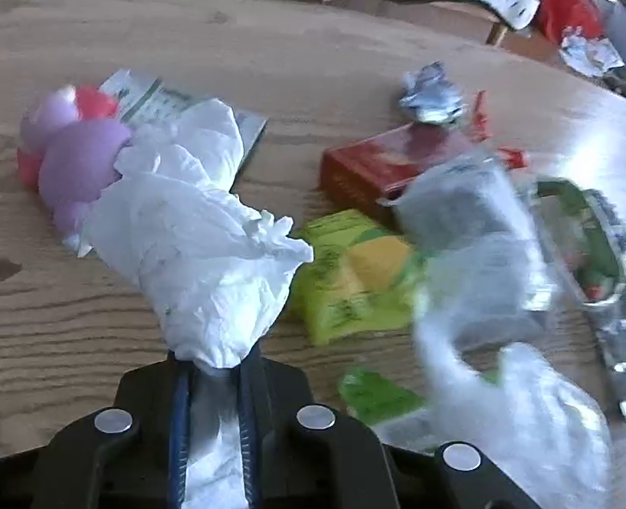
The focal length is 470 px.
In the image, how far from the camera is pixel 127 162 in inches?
4.91

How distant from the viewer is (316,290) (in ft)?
0.610

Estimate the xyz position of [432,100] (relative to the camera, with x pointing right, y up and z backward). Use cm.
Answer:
(8.1, 9.7, -29.1)

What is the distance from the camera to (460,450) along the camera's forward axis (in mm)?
76

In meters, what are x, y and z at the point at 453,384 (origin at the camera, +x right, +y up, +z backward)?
(0.056, -0.050, -0.175)

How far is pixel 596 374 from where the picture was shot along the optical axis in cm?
27.9

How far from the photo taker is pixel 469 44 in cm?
47.3

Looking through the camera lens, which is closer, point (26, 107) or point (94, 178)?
point (94, 178)

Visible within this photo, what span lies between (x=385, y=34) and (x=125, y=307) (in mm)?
360

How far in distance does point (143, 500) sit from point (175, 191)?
0.081 meters

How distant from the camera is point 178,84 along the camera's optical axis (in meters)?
0.292

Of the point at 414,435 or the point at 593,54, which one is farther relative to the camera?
the point at 593,54

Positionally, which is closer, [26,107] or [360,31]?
[26,107]

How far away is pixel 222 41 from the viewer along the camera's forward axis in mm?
334

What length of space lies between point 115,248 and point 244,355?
0.046 metres

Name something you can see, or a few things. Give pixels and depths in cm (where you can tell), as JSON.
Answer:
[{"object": "green-yellow bag", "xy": [352, 276], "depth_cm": 19.2}, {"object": "red box", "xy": [382, 169], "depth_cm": 25.7}, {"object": "clear plastic bag", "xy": [528, 421]}, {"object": "crumpled white tissue", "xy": [198, 238], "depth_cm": 11.5}, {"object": "purple toy", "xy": [76, 161], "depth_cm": 19.2}, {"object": "booklet", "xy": [160, 96], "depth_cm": 26.3}]

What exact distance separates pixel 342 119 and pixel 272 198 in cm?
9.7

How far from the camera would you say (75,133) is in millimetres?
193
